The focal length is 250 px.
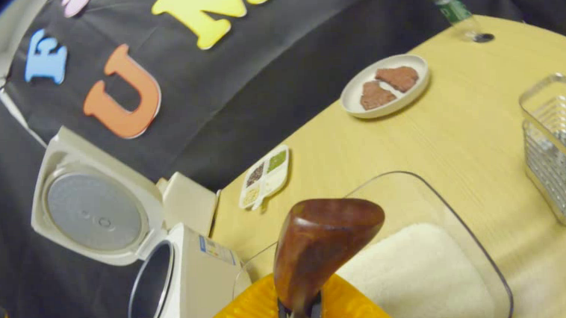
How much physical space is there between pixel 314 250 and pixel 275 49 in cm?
63.2

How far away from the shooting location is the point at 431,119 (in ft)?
1.006

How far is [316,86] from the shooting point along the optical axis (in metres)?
0.627

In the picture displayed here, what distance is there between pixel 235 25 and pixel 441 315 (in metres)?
0.761

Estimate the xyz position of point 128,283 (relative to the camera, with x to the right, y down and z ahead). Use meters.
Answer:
(-0.675, 0.578, 0.721)

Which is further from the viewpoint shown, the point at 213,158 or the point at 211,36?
the point at 213,158

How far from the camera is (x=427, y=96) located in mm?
344

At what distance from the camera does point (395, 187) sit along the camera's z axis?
0.283 m

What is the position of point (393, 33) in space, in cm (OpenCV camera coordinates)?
(29.6, -40.2, 52.5)

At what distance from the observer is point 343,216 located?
0.069 meters

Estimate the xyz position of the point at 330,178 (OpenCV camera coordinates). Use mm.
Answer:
(80, 36, 398)

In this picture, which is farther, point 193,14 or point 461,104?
point 193,14

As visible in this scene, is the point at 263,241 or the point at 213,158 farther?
the point at 213,158

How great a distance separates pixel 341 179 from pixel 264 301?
11.83 inches

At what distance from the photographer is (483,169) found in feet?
0.642

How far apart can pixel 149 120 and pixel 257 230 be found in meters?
0.536

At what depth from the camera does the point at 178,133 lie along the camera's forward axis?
27.62 inches

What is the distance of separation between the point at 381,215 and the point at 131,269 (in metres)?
1.040

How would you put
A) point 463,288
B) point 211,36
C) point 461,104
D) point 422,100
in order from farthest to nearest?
point 211,36 > point 422,100 > point 461,104 > point 463,288

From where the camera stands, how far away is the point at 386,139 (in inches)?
14.12

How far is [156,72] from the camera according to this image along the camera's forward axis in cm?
61.2

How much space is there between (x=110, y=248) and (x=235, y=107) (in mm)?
524

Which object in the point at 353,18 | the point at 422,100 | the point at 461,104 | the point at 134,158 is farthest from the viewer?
the point at 134,158
